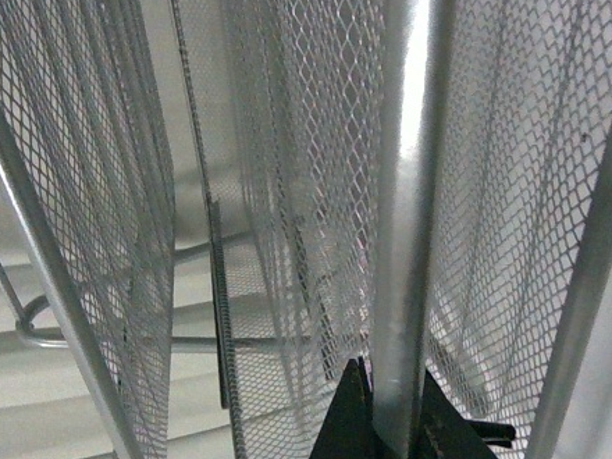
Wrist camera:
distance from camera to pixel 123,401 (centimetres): 15.8
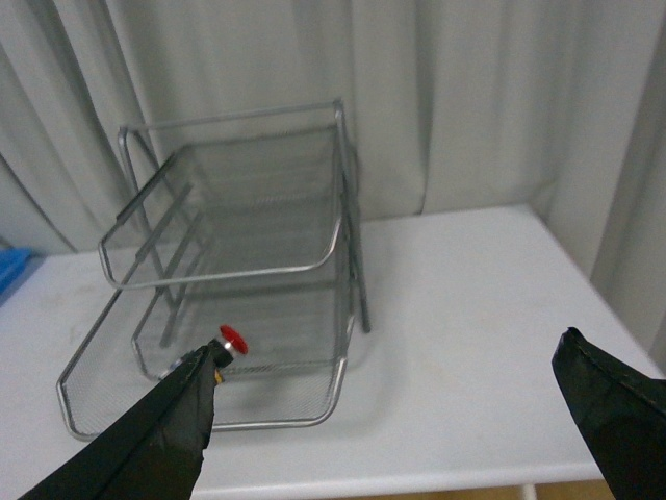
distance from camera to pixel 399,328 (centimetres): 53.8
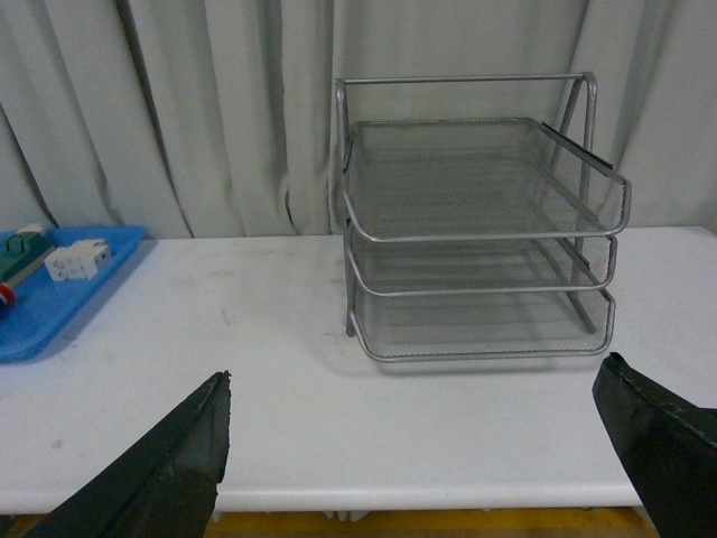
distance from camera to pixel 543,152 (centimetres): 67.2
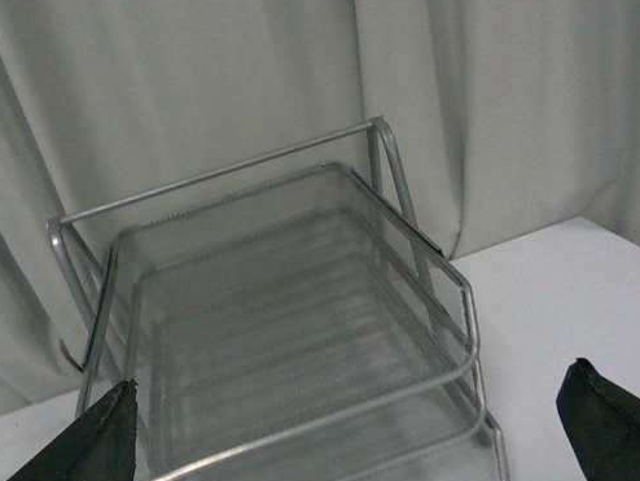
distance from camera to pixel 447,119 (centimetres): 62.4
